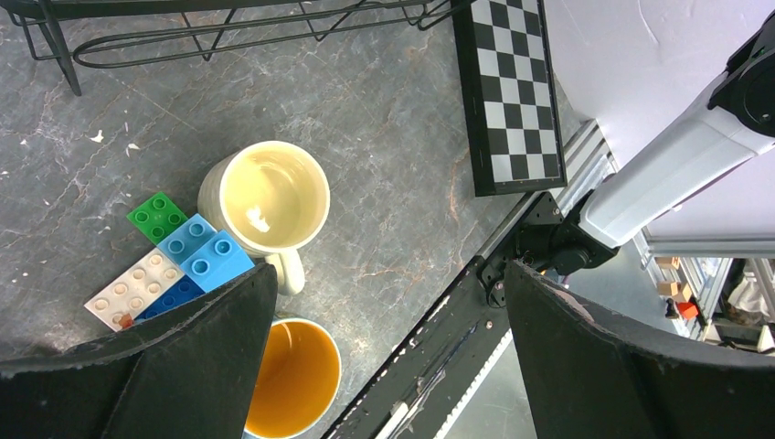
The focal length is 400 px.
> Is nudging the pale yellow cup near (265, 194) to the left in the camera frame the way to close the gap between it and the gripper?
No.
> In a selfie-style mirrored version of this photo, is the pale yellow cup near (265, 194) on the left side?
No.
